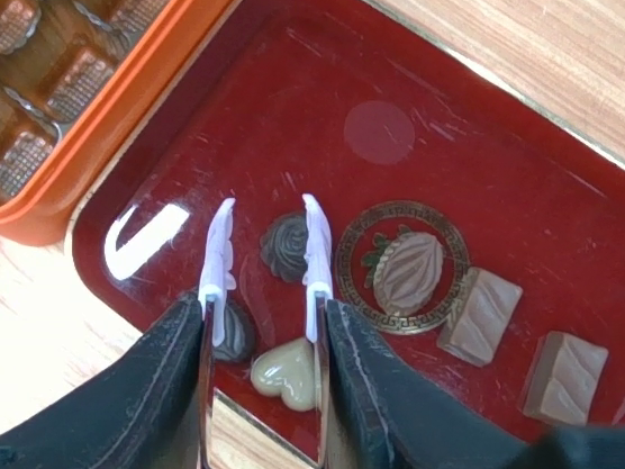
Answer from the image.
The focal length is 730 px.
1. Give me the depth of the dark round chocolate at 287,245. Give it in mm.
298
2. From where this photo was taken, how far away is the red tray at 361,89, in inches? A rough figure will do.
12
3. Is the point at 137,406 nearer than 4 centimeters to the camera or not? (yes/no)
No.
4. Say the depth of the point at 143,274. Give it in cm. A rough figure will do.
30
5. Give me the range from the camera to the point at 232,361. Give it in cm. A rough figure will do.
29
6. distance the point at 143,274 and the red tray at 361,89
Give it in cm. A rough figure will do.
12
